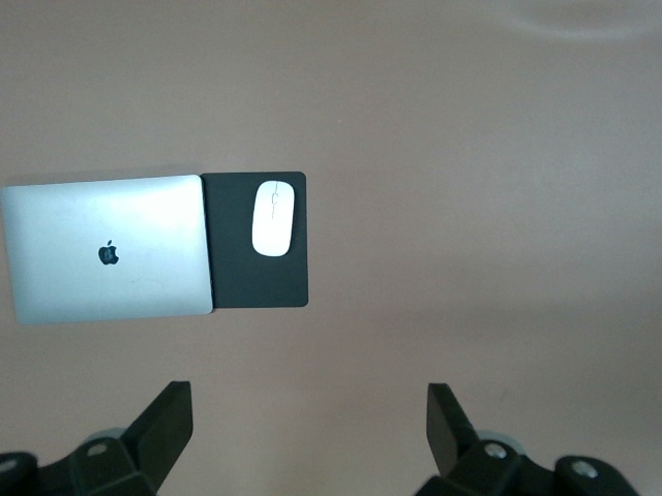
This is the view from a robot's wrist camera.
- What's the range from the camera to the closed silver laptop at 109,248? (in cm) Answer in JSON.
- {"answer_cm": 60.4}
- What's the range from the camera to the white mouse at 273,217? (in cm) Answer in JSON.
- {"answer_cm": 60.3}
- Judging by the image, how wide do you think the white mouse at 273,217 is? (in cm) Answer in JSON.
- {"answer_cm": 6.1}
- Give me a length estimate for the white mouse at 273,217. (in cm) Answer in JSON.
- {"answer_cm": 11.2}
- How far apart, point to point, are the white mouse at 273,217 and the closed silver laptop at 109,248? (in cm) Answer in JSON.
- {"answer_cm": 25.4}
